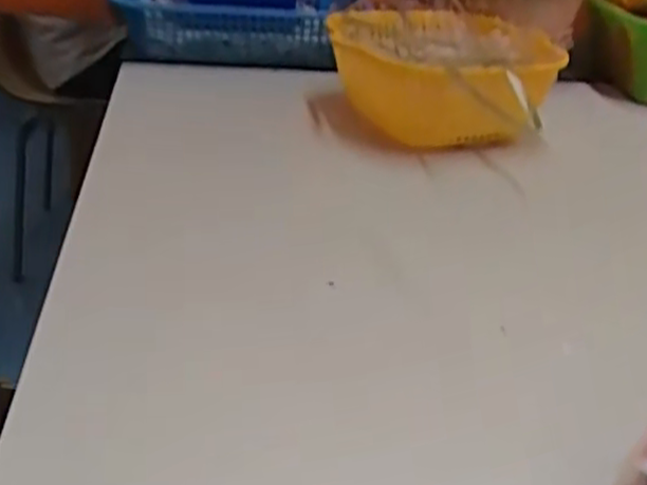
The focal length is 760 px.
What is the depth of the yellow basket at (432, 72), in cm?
73.3
